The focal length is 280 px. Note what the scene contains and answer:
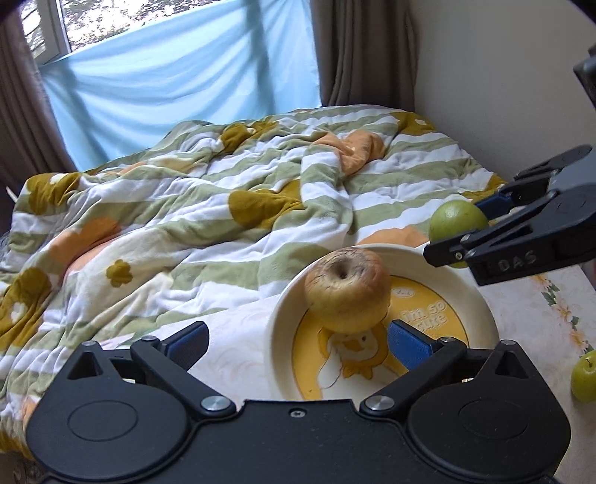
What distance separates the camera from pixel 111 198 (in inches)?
23.84

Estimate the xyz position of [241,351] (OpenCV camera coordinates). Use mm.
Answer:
(-51, 83, 238)

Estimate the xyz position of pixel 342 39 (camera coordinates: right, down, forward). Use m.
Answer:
(0.185, -0.932, 0.889)

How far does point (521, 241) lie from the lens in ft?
0.346

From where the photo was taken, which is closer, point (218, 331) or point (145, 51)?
point (218, 331)

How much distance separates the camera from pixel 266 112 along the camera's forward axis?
1221mm

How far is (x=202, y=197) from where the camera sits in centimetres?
63.4

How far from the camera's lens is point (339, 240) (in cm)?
50.0

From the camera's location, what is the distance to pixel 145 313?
49.4 cm

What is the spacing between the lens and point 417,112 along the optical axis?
3.569 feet

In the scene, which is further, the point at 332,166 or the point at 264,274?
the point at 332,166

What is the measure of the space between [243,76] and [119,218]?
88.2 centimetres

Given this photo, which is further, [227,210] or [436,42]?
[436,42]

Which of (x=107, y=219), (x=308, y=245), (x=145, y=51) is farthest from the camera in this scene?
(x=145, y=51)

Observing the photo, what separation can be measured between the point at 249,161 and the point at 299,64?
713 millimetres

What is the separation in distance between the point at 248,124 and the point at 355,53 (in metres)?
0.572

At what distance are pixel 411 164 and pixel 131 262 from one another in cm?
76.4

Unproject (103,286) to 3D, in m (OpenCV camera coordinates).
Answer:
(-0.427, 0.058, 0.499)

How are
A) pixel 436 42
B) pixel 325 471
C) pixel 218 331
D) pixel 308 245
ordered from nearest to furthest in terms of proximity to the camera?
1. pixel 325 471
2. pixel 218 331
3. pixel 308 245
4. pixel 436 42

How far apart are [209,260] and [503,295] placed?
0.522 metres

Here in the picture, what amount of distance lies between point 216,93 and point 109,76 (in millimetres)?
542

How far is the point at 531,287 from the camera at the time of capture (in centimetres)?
23.8

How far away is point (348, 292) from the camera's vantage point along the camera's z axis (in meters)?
0.196
